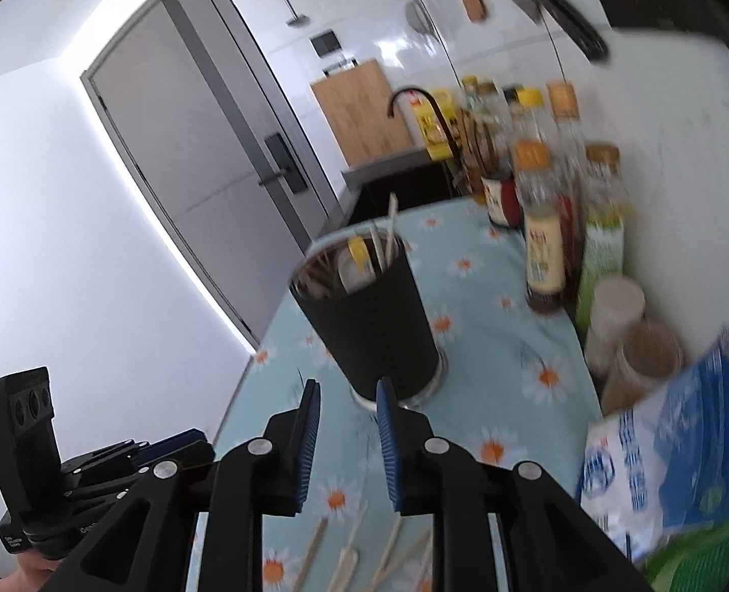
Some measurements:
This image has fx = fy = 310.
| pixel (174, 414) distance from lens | 128.3 cm |
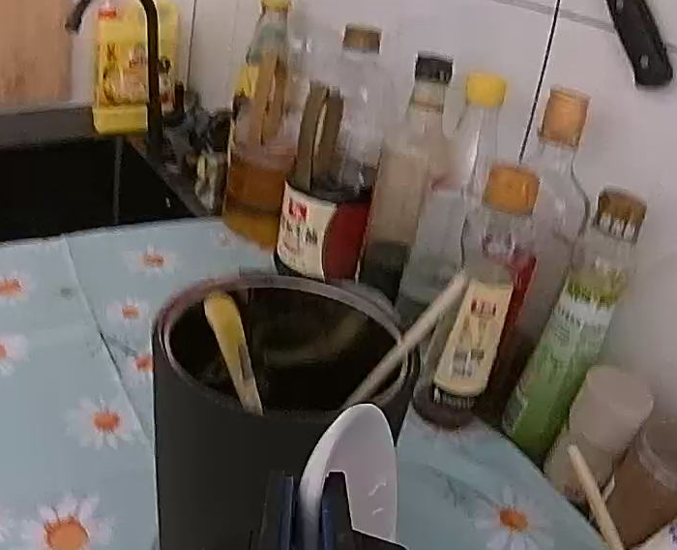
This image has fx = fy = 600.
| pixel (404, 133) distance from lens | 50.6 cm |
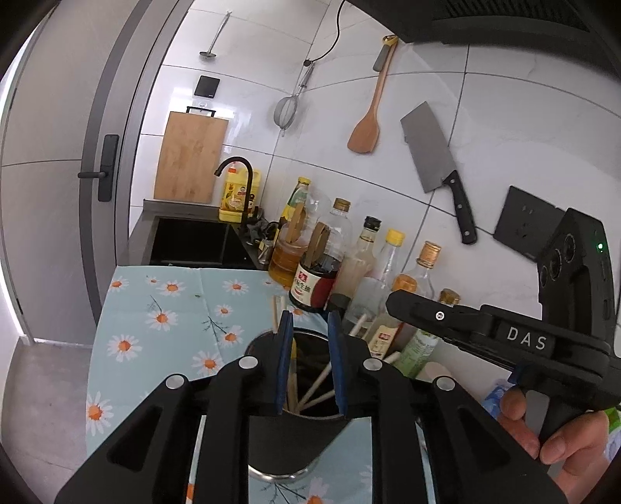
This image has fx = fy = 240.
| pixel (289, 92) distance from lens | 86.5 cm |
